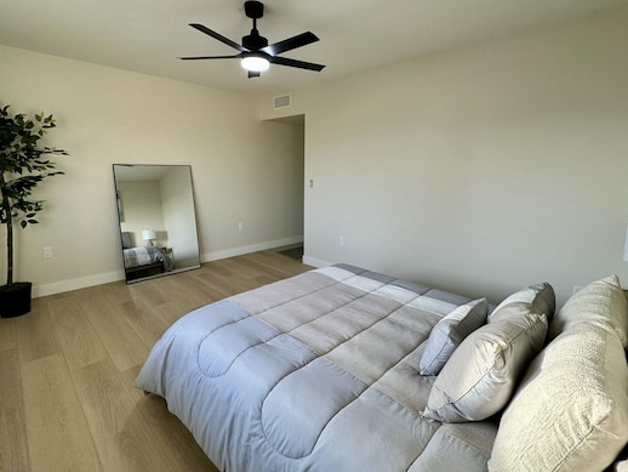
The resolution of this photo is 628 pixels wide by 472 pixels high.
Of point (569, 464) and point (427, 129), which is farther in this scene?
point (427, 129)

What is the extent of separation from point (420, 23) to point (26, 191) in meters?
3.96

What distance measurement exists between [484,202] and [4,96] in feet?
15.3

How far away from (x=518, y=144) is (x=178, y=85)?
156 inches

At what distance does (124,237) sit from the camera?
3757 mm

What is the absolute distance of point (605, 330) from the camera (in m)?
0.98

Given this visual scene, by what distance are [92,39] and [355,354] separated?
11.0 feet

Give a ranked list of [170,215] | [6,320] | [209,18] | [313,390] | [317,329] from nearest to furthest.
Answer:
[313,390] → [317,329] → [209,18] → [6,320] → [170,215]

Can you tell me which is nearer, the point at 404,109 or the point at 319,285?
the point at 319,285

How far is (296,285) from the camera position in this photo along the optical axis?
220cm

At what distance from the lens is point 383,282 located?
7.62 ft

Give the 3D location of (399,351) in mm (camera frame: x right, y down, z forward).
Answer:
(409, 541, 1483)

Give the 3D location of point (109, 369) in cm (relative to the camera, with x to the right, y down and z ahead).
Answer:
(-141, 91, 220)

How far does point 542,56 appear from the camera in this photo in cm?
228

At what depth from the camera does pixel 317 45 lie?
268 centimetres

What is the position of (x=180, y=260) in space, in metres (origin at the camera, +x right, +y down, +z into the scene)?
(-1.79, 0.31, 4.14)

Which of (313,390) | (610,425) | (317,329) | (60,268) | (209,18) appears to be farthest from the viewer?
(60,268)

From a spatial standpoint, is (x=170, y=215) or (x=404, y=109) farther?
(x=170, y=215)

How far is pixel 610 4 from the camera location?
6.29 feet

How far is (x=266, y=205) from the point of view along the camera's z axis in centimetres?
516

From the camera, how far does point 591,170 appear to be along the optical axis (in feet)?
7.31

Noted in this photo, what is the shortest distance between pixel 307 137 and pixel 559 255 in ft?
10.1

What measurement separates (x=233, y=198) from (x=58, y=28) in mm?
2716
